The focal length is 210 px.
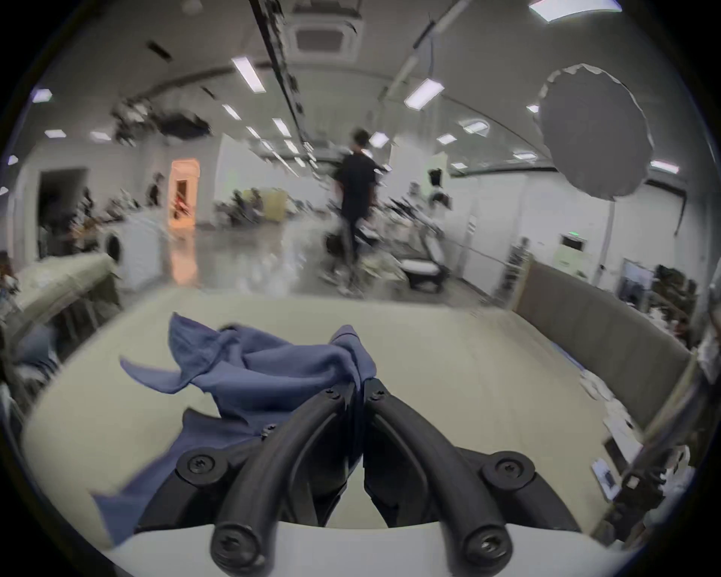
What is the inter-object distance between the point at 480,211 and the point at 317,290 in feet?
8.932

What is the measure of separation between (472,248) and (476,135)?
6.587m

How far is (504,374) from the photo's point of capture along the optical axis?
567 millimetres

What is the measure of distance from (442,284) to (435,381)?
7.390ft

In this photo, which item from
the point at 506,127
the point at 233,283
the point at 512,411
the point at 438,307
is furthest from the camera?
the point at 506,127

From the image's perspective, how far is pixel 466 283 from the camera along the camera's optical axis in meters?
3.244

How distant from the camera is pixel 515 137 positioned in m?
5.252

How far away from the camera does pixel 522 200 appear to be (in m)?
2.006

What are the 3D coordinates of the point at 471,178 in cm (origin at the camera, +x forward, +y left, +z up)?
(305.1, -190.0, 191.0)

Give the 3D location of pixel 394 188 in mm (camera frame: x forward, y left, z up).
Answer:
(5518, -952, 2855)

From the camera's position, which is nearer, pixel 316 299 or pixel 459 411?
pixel 459 411

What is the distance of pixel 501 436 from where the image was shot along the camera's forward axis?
1.136 feet

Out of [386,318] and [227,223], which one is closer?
[386,318]

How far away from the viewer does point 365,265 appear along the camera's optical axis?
5.100 feet

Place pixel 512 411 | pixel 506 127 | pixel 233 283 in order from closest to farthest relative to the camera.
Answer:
pixel 512 411
pixel 233 283
pixel 506 127

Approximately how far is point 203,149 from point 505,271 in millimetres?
8341

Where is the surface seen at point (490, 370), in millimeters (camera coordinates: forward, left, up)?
(583, -424, -266)

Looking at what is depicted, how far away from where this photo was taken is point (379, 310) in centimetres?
92.4

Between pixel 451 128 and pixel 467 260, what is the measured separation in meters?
6.479

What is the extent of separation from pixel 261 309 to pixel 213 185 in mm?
6908

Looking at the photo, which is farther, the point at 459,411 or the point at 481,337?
the point at 481,337

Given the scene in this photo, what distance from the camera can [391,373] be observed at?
0.546 meters

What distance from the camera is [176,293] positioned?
0.750 meters
